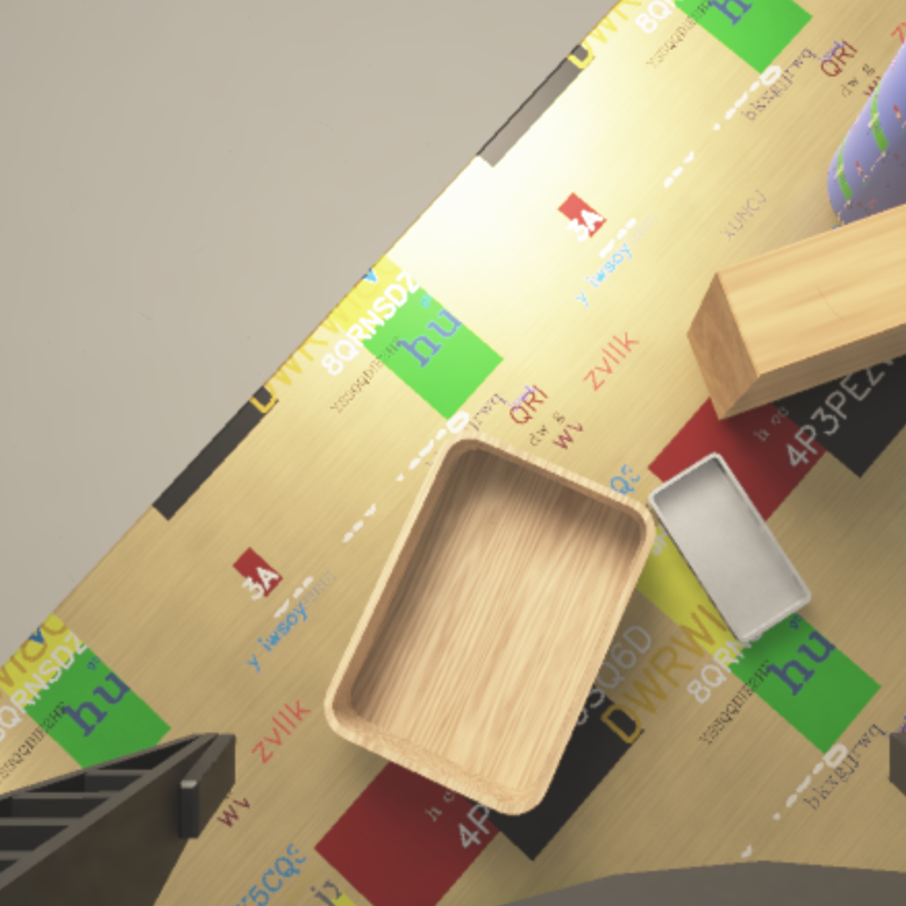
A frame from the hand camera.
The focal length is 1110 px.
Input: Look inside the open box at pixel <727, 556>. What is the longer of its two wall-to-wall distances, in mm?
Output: 67 millimetres
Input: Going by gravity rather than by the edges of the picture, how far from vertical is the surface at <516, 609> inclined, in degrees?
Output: 90 degrees
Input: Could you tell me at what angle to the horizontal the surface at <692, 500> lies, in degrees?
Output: 0 degrees
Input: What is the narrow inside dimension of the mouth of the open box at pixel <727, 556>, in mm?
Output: 31 millimetres
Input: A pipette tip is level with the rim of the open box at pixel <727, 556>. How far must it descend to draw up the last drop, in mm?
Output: 10 millimetres
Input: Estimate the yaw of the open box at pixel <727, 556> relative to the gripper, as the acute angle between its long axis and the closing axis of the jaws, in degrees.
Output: 58 degrees
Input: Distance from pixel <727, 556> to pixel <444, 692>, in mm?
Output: 127 millimetres
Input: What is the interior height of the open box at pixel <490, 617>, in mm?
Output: 35 millimetres
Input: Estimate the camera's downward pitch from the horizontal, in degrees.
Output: 81 degrees
